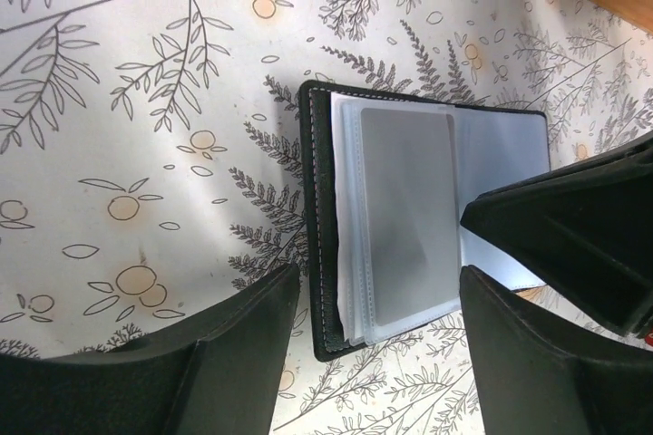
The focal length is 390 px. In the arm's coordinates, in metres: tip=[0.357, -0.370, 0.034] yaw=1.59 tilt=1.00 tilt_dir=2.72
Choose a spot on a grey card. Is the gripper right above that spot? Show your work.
Grey card: at (407, 217)
Where the gripper would land: (376, 269)
Gap right in the image ≈ 0.015 m
Gap up in the image ≈ 0.020 m
Image right, in the arm's axes = (cos(yaw), sin(yaw)) = (cos(1.59), sin(1.59)) = (-0.019, 1.000)
Image up, in the arm's axes = (-sin(yaw), cos(yaw)) = (-1.000, -0.019)
Move = gap right × image right + gap up × image up = 0.015 × (-0.019, 1.000) + 0.020 × (-1.000, -0.019) = (-0.020, 0.015) m
Goal = tip + move = (0.357, -0.370) + (-0.020, 0.015) = (0.337, -0.355) m
Length of the move = √((-0.020)² + 0.015²) = 0.025 m
Lined up (within 0.02 m)? 0.025 ≥ 0.02, so no
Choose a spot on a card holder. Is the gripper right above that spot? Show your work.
Card holder: at (316, 208)
Where the gripper would land: (376, 269)
Gap right in the image ≈ -0.025 m
Gap up in the image ≈ 0.023 m
Image right, in the arm's axes = (cos(yaw), sin(yaw)) = (cos(1.59), sin(1.59)) = (-0.019, 1.000)
Image up, in the arm's axes = (-sin(yaw), cos(yaw)) = (-1.000, -0.019)
Move = gap right × image right + gap up × image up = -0.025 × (-0.019, 1.000) + 0.023 × (-1.000, -0.019) = (-0.023, -0.025) m
Goal = tip + move = (0.357, -0.370) + (-0.023, -0.025) = (0.334, -0.395) m
Length of the move = √((-0.023)² + (-0.025)²) = 0.034 m
Lined up (within 0.02 m)? 0.034 ≥ 0.02, so no
